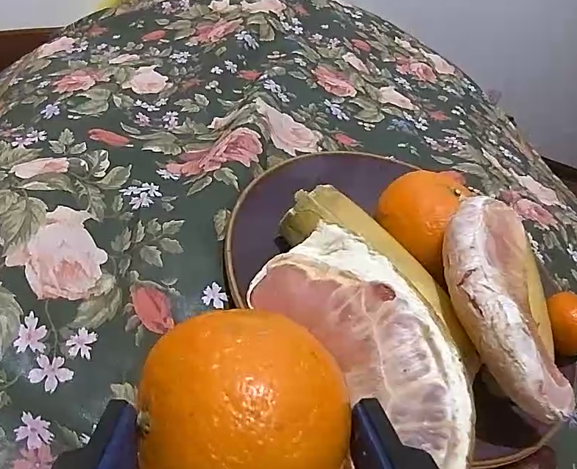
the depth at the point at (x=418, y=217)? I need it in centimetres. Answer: 20.7 centimetres
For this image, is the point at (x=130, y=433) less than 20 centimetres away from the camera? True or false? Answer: True
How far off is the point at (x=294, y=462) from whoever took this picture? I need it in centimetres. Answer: 9.6 centimetres
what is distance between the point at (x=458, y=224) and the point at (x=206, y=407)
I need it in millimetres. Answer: 129 millimetres
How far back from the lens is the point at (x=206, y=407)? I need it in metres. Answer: 0.097 metres
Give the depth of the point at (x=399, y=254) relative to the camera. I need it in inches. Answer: 7.5 inches
